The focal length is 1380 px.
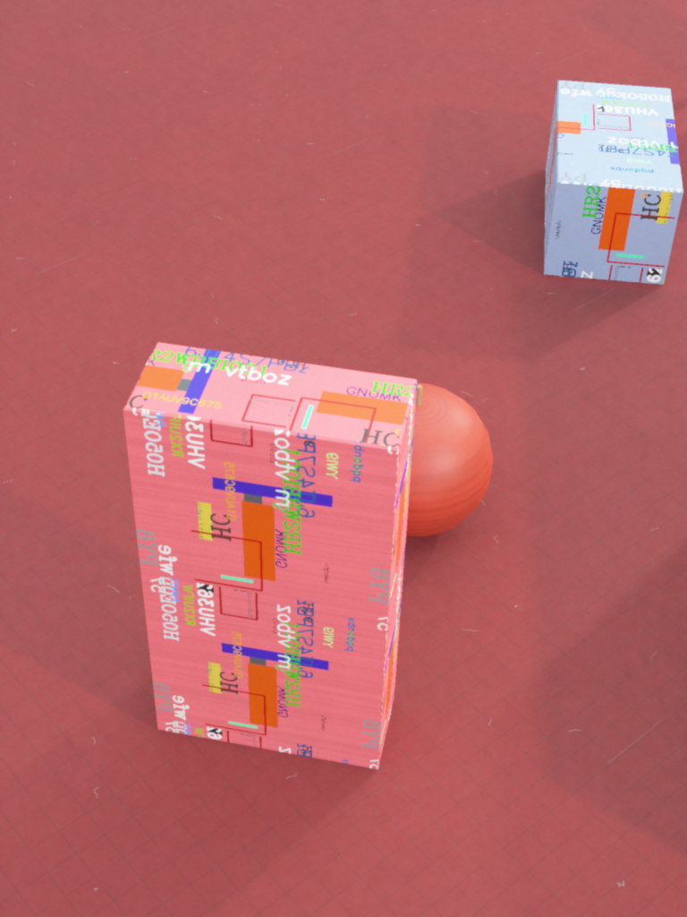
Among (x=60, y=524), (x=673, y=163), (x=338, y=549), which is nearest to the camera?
(x=338, y=549)

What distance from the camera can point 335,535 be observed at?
0.465 m

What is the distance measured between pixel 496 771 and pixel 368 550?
0.135 m

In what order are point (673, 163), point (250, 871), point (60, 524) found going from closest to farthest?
point (250, 871) < point (60, 524) < point (673, 163)

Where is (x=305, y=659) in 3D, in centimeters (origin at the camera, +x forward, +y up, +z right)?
(51.1, -7.4, -1.4)

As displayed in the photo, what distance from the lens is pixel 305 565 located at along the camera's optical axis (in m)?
0.478

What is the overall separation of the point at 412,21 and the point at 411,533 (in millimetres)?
575

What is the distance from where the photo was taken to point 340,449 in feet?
1.442

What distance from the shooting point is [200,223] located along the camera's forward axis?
0.843m

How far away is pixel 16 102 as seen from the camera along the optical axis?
95.2cm

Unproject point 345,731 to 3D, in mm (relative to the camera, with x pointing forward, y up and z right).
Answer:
(535, -106, 1)

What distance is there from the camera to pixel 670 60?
3.354 ft

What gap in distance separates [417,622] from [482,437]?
0.088m

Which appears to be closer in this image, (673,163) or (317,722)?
(317,722)

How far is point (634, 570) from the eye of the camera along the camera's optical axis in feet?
2.075

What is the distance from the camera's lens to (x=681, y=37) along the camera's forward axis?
3.452 ft

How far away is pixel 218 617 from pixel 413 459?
0.135 meters

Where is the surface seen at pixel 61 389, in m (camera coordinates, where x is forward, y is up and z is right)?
(0.721, 0.036, -0.147)

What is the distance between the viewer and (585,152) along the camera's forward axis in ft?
2.597

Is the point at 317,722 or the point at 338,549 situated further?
the point at 317,722

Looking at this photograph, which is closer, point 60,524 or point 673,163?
point 60,524

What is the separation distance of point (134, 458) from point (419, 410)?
0.183 metres

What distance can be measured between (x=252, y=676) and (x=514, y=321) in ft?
1.061
